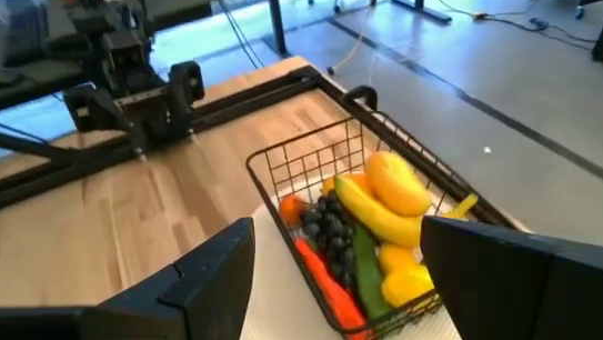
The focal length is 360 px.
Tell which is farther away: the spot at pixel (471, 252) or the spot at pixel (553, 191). The spot at pixel (553, 191)
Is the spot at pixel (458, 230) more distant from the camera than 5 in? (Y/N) N
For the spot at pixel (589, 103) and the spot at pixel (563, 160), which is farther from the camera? The spot at pixel (589, 103)
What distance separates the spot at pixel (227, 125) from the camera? 31.4 in
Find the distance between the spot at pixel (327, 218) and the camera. 18.6 in
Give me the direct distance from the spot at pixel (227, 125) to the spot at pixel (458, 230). 29.3 in
